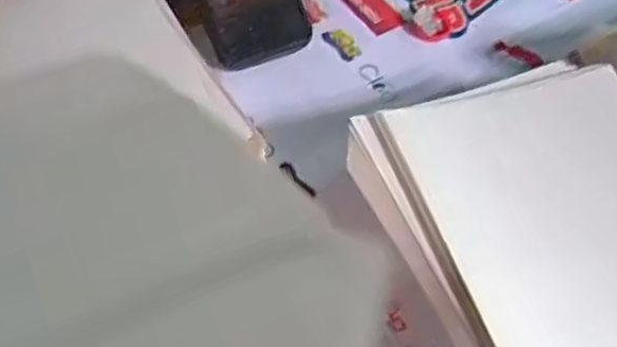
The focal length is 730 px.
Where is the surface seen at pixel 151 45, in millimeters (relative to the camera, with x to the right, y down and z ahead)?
(-113, -92, 506)

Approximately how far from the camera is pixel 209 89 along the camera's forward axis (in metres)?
0.498

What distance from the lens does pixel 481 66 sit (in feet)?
2.014

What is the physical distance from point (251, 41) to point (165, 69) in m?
0.117

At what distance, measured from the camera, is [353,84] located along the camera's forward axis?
59.4 cm

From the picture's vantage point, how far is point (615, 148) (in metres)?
0.500

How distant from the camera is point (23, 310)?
43.4 centimetres

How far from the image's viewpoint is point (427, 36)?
625 mm

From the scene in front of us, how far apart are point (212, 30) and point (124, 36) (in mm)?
96

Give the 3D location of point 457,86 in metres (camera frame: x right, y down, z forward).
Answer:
(0.114, -0.070, 0.601)

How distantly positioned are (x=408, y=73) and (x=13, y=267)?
0.339 meters

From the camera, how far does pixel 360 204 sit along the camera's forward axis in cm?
51.8

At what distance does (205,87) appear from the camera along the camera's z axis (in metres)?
0.498

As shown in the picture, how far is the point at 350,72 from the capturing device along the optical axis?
23.50 inches

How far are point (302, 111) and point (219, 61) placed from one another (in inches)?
3.18

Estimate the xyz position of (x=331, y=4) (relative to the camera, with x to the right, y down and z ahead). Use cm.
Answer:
(1.8, -14.6, 63.0)

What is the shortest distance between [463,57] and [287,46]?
0.143m

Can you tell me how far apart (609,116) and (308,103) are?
205 millimetres
